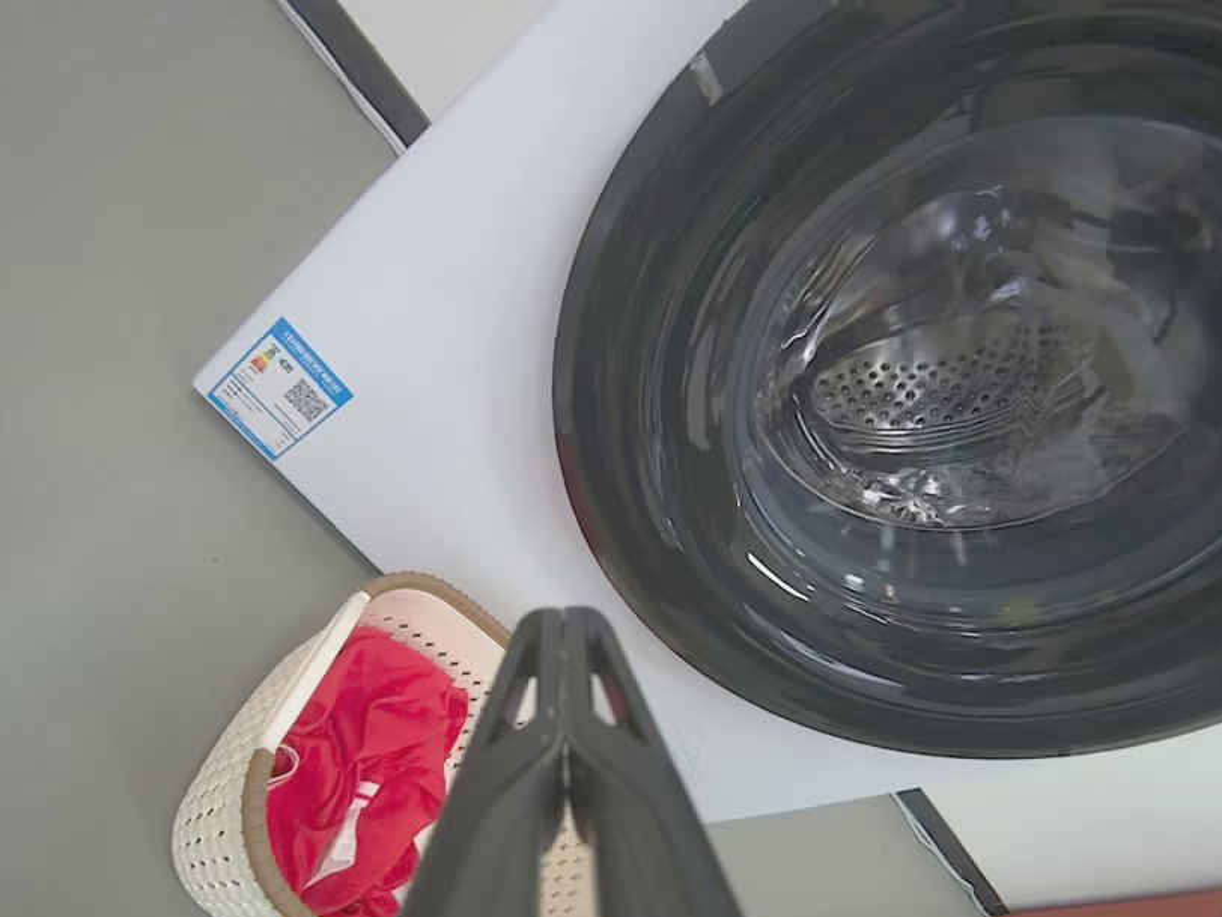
Which border of the image, left or right, is nearer to the laundry basket at (405,604)?
left

Once the photo is flipped left to right, which side of the frame holds the washing machine at (1048,389), right or left?
left

